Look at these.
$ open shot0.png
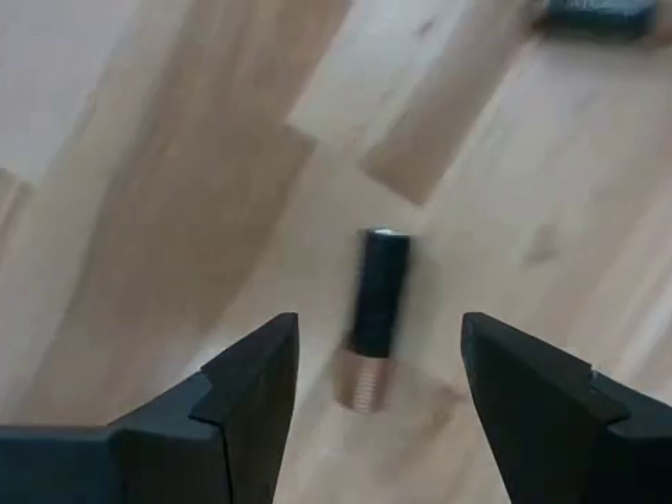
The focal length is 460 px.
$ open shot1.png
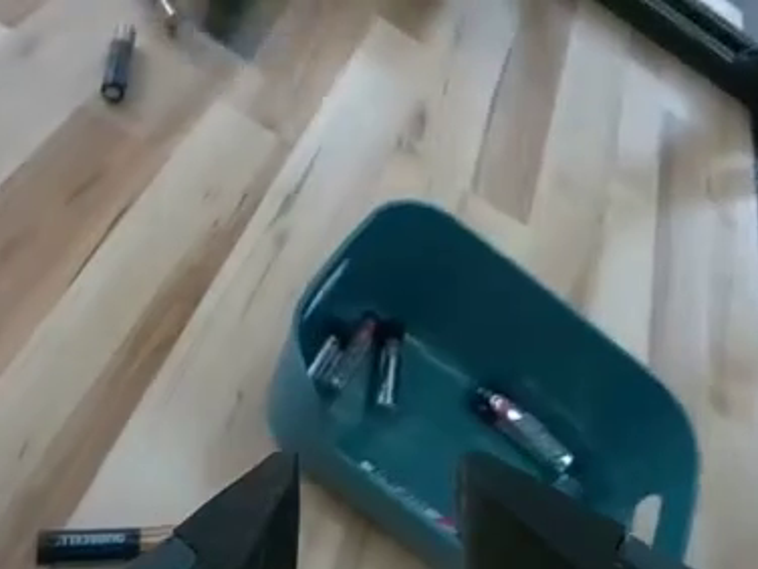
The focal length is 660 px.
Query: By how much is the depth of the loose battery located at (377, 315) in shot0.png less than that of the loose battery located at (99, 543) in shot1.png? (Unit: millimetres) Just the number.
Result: 82
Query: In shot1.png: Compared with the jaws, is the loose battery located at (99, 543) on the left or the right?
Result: left
